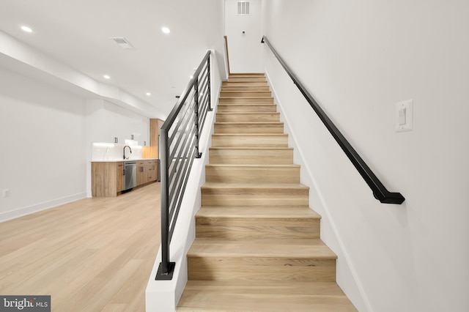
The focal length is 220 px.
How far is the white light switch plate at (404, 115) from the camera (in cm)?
89.6
